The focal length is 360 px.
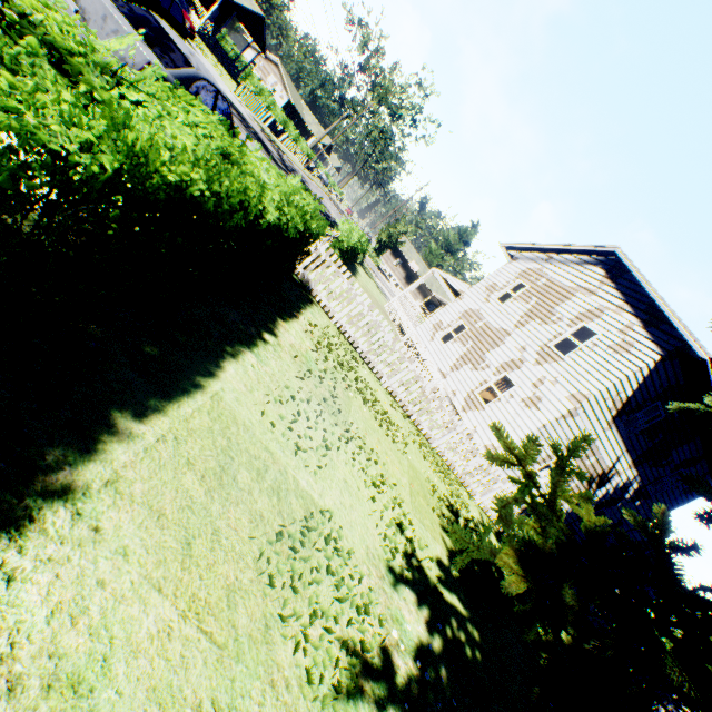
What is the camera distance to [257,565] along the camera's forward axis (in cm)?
309

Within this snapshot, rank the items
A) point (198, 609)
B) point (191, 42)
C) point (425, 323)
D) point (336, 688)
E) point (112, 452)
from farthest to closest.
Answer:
1. point (191, 42)
2. point (425, 323)
3. point (336, 688)
4. point (112, 452)
5. point (198, 609)

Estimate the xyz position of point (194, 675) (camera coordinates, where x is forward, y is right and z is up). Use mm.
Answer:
(2207, -1004, -1983)

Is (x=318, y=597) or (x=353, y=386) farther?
(x=353, y=386)

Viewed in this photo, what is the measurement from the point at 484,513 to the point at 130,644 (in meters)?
11.8

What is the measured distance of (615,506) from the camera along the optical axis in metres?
16.0

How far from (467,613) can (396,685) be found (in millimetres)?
3026

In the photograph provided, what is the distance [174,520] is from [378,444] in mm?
5127

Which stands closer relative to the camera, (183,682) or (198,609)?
(183,682)

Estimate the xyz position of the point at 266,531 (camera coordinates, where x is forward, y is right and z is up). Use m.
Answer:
(3.42, -0.86, -1.68)

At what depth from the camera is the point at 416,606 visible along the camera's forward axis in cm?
482

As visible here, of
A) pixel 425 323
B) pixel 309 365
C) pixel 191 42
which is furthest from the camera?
pixel 191 42

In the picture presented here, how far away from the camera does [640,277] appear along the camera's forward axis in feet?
43.6

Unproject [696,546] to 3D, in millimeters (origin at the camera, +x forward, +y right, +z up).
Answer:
(2471, 2366, -1324)

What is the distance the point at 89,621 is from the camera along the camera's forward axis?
77.0 inches

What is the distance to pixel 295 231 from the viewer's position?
568cm

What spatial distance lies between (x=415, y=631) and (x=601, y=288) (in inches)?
602

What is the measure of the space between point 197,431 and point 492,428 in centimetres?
288

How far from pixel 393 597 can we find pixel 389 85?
207 feet

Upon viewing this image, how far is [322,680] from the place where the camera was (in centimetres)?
288

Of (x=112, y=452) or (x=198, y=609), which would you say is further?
(x=112, y=452)

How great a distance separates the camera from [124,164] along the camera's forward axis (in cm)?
207

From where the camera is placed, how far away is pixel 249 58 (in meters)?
59.6
